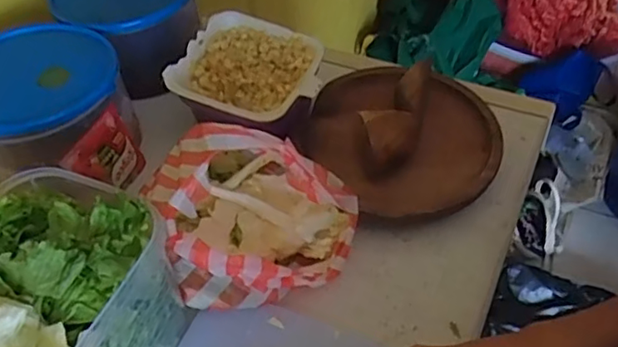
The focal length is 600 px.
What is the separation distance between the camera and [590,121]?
1784 mm

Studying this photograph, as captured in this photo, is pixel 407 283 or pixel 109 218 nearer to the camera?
pixel 109 218

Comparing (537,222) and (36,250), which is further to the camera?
(537,222)

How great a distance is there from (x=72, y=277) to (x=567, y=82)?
1685 mm

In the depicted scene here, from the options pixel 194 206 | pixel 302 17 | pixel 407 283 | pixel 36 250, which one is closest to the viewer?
pixel 36 250

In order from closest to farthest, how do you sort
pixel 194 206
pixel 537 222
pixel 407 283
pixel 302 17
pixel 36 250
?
pixel 36 250
pixel 194 206
pixel 407 283
pixel 302 17
pixel 537 222

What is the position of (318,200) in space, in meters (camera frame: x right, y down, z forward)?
(0.007, 0.021, 0.472)

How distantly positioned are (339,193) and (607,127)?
1.566 m

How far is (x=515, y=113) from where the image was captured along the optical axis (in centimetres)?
60.8

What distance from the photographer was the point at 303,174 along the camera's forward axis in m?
0.460

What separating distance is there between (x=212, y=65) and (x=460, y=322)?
33.5 centimetres

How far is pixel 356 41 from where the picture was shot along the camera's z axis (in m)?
1.654

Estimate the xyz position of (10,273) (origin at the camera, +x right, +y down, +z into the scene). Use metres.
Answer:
(-0.177, 0.060, 0.360)

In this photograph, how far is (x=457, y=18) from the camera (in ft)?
5.139

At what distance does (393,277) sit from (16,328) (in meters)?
0.283

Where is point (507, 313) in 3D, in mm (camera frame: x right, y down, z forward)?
(476, 335, 1408)

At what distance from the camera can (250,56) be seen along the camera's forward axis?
602mm

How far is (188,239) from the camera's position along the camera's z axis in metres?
0.434

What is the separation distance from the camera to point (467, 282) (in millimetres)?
484

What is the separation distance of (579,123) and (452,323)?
5.032 feet

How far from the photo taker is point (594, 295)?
1470mm

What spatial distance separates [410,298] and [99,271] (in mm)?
244
